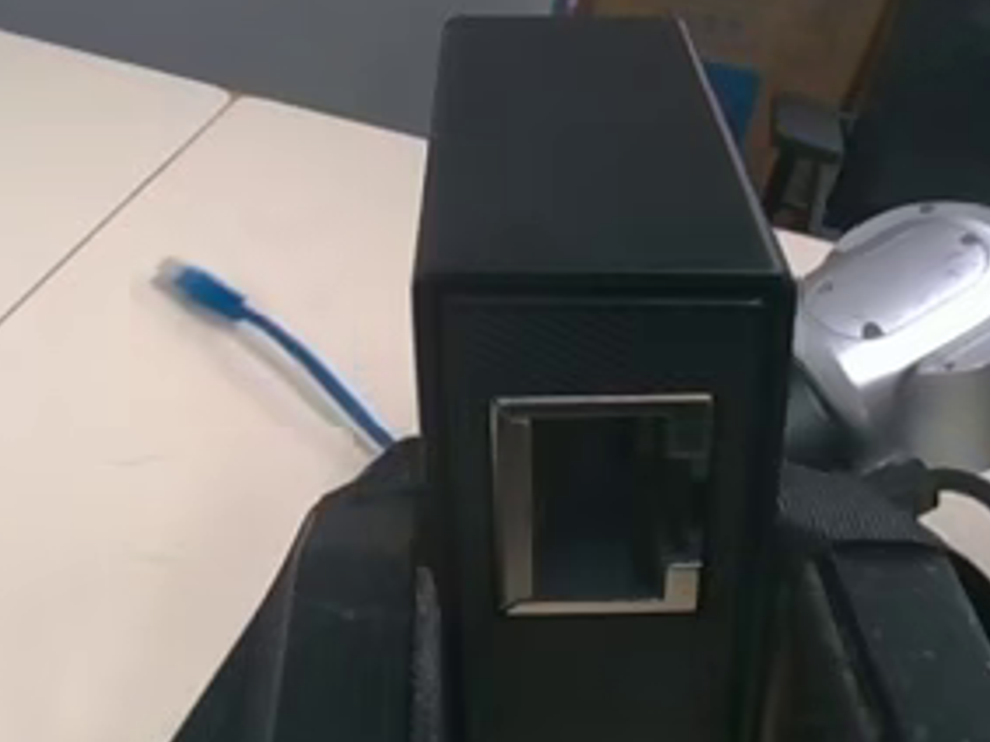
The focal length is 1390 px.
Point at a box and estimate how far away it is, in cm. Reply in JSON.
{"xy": [589, 232], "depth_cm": 7.8}
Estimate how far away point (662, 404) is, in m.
0.075
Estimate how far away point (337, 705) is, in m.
0.067
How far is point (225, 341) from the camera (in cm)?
46.9
